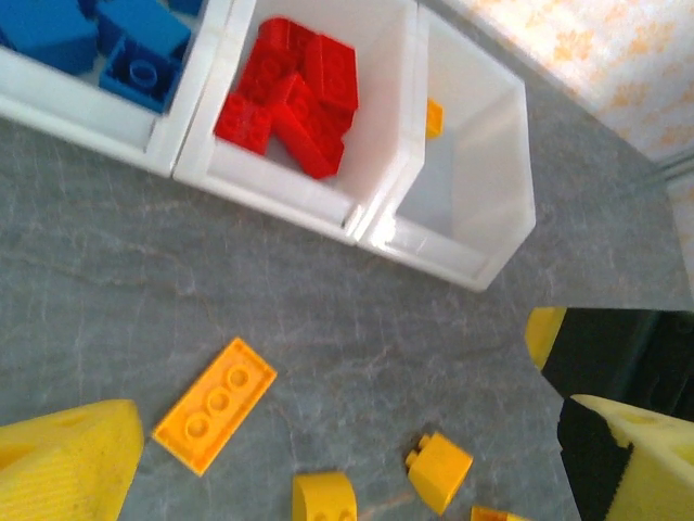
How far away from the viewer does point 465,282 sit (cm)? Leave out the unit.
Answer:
32.7
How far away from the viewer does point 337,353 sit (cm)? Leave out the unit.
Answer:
28.4
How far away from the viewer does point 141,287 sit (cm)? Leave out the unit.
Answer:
23.1
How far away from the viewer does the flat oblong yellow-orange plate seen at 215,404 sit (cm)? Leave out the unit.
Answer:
22.4
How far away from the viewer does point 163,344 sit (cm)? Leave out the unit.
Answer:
22.9
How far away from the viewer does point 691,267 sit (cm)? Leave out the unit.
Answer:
67.7
